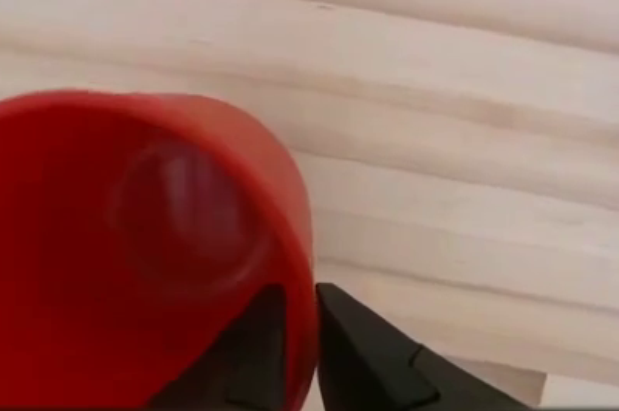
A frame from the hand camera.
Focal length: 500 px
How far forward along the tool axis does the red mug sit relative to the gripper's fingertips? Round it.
5 cm.
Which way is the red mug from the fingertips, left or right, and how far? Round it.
6 cm left.
